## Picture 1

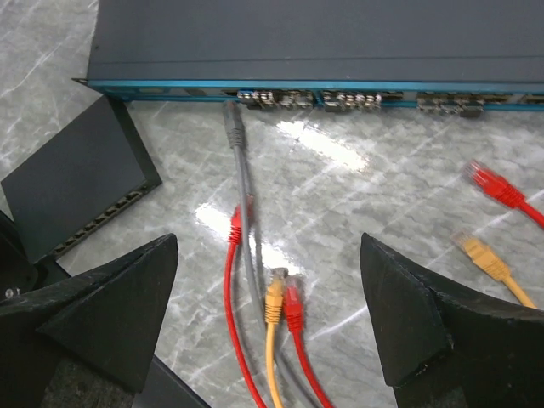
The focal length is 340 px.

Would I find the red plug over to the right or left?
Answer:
Right.
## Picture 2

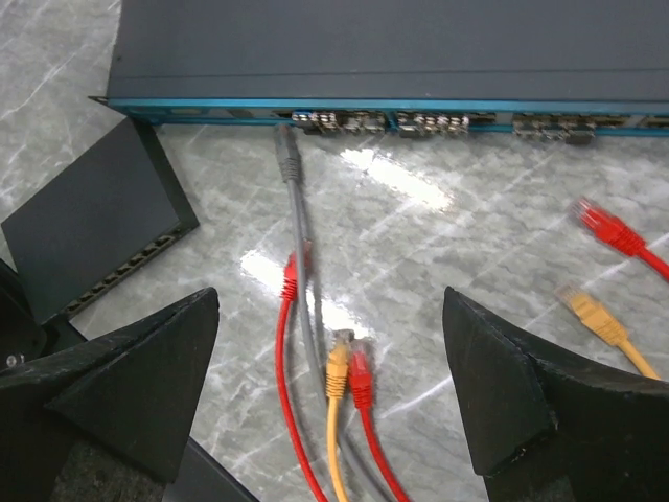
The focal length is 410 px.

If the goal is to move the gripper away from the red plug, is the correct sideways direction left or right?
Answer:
Left.
